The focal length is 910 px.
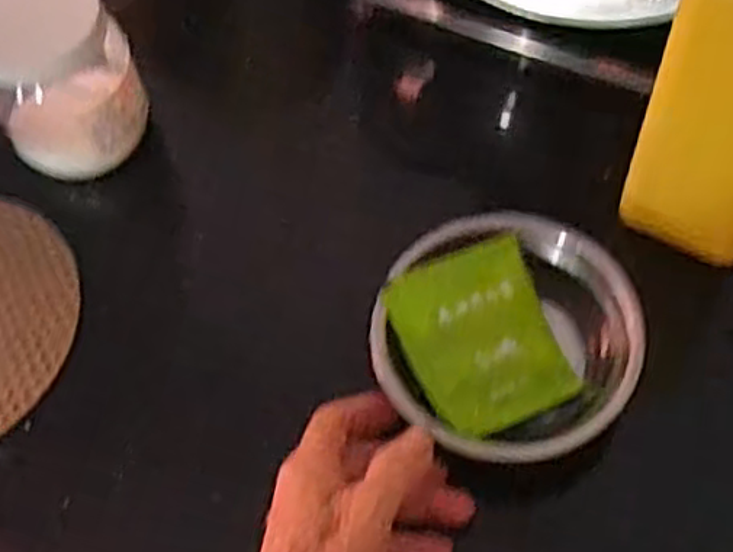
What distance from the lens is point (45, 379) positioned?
48.9cm

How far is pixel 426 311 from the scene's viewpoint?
1.475 ft

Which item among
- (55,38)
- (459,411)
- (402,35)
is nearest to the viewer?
(459,411)

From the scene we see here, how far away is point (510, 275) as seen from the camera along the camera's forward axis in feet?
1.527

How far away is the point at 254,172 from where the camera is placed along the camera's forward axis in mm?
709

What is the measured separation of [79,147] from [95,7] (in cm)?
8.0

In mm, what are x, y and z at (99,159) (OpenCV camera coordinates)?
(-152, -67, 521)

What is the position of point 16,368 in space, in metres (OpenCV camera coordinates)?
(-0.186, 0.049, 0.490)

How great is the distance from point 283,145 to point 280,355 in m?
0.175

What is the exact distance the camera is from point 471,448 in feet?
1.373

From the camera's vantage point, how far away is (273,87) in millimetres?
687

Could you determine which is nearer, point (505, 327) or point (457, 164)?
point (505, 327)

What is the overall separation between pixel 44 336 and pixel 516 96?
406 mm

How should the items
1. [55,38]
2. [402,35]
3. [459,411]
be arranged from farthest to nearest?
[402,35]
[55,38]
[459,411]

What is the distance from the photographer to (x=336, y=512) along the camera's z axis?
0.368m

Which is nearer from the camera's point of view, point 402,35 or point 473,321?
point 473,321

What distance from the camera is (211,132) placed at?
68.5 centimetres

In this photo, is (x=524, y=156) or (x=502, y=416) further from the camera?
(x=524, y=156)

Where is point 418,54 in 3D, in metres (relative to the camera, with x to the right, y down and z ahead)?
(0.041, -0.173, 0.707)

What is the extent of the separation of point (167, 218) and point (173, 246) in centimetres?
2.2

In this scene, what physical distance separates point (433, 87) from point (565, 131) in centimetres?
11.0

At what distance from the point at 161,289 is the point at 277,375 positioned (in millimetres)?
122

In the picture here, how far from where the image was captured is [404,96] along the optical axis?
0.718 m
